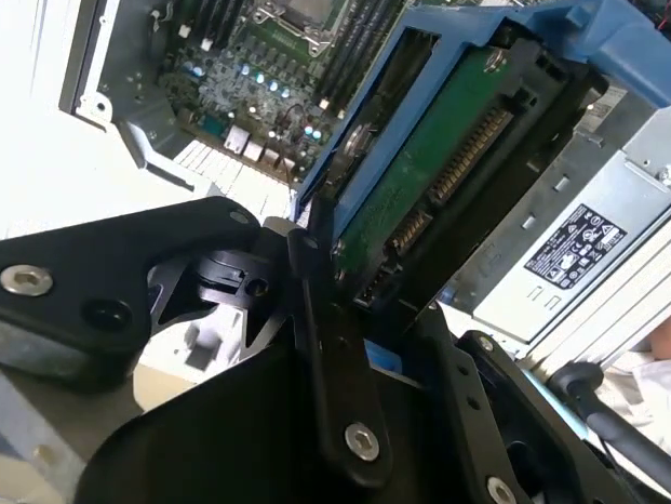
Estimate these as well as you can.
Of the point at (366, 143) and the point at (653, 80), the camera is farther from the point at (366, 143).
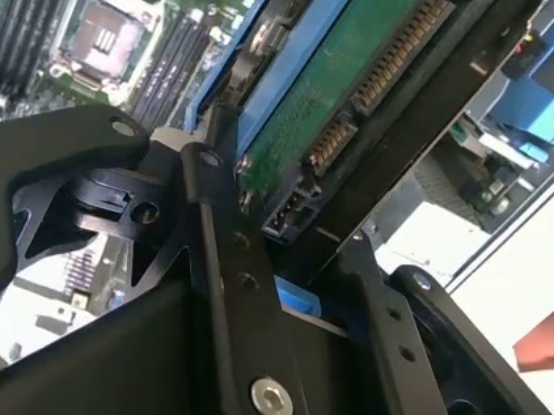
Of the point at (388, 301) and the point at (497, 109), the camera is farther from the point at (497, 109).
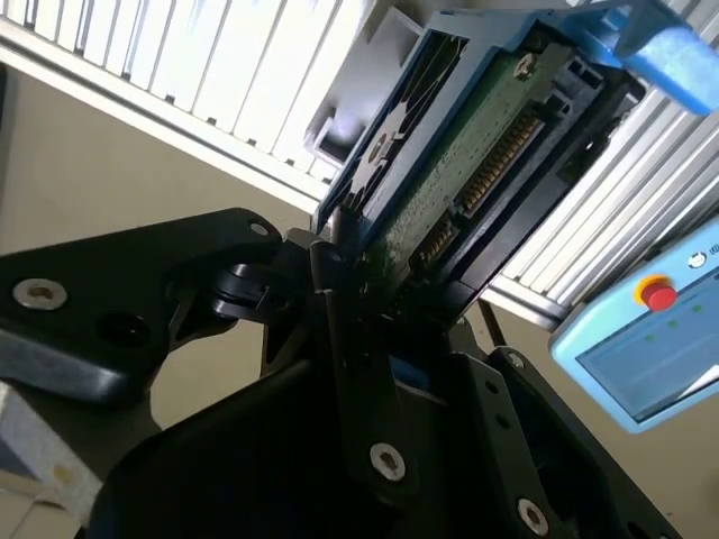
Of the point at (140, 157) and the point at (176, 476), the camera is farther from the point at (140, 157).
